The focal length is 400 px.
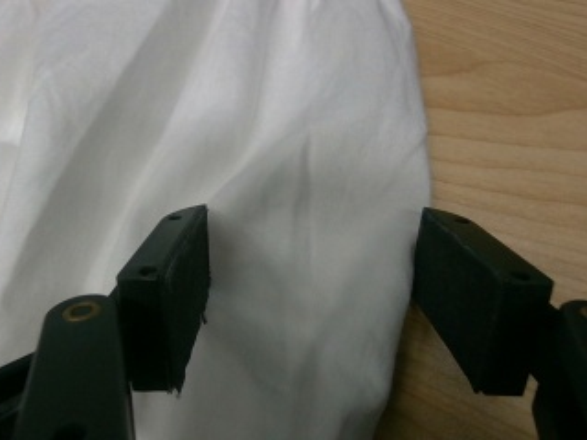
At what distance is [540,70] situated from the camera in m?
0.145

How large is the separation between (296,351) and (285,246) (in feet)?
0.083

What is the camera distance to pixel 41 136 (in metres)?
0.121

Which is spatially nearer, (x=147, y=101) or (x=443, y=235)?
(x=443, y=235)

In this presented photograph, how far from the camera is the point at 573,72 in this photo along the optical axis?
5.73 inches

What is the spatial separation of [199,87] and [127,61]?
0.029m

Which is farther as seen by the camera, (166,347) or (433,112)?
(433,112)

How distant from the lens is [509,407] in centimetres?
10.3

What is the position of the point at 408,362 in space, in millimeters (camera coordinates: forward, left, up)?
(93, -26, -33)

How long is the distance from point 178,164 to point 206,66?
4.6 centimetres

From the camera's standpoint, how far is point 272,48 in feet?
0.473

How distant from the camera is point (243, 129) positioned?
0.125 meters

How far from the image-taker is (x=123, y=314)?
66mm

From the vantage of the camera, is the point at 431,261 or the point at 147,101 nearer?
the point at 431,261

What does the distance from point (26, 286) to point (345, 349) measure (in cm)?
8.3

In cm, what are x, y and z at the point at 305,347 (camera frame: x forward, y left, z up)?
(9.1, -0.3, -2.9)

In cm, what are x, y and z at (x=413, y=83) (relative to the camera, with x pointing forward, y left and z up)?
(13.2, -3.9, 4.5)

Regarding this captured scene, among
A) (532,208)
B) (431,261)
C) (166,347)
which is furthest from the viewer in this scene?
(532,208)

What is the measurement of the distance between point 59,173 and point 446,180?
11.7 cm

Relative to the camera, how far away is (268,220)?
10.3 cm

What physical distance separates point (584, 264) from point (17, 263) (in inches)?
6.16

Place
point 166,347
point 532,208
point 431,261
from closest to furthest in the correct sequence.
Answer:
1. point 166,347
2. point 431,261
3. point 532,208

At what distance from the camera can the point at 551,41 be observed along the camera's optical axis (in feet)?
0.494
